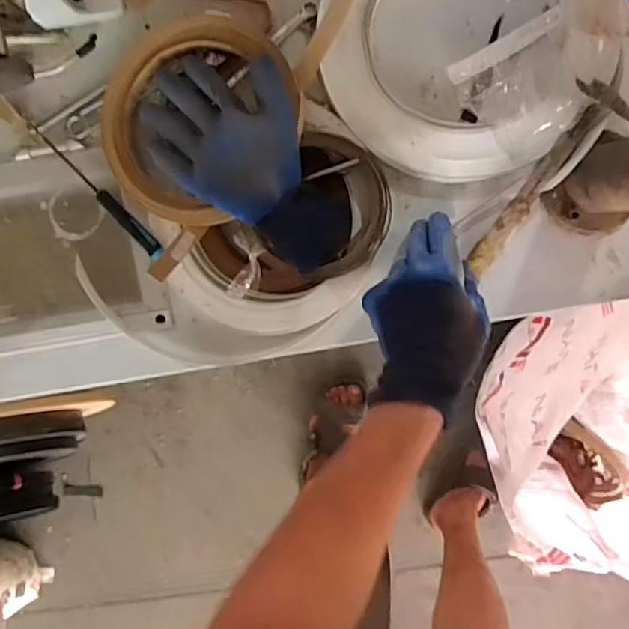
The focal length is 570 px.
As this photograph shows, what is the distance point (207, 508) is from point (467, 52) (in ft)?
3.23

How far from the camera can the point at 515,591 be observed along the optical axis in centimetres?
118.4

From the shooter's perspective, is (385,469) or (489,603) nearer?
(385,469)

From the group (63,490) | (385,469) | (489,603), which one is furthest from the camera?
(63,490)

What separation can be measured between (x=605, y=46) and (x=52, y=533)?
4.014 feet

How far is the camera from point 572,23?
50.2cm

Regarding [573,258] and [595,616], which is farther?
[595,616]

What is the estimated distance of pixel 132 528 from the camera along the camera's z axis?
3.896 feet

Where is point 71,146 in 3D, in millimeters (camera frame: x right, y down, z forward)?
(-232, -160, 523)

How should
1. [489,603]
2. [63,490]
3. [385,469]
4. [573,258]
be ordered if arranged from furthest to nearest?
[63,490] > [489,603] > [573,258] > [385,469]

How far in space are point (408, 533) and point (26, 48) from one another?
40.46 inches

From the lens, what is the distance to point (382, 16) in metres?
0.51

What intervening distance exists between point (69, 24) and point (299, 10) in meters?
0.21

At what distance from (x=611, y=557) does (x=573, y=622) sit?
83.3cm

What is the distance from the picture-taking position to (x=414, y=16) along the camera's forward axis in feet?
1.69

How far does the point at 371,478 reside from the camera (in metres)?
0.40

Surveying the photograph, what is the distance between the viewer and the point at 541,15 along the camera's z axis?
514 millimetres

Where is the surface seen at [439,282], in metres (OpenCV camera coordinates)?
(0.100, -0.026, 0.454)

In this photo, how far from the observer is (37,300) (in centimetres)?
55.4

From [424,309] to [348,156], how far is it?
0.16m

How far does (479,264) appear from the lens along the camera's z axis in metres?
0.54

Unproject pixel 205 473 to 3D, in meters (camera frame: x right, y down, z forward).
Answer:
(-0.219, 0.315, 1.165)

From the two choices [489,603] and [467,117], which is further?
[489,603]
